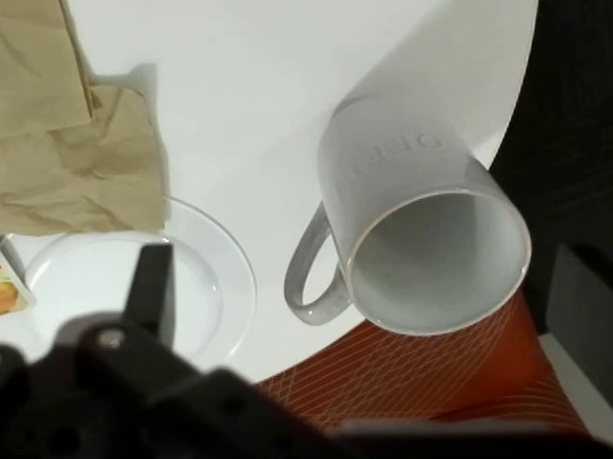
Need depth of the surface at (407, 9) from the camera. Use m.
0.389 m
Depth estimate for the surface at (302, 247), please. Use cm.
40.1 cm
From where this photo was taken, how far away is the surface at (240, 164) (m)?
0.429 m
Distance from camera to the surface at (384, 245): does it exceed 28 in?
no
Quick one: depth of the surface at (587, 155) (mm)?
1358 mm
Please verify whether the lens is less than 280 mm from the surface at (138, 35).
no
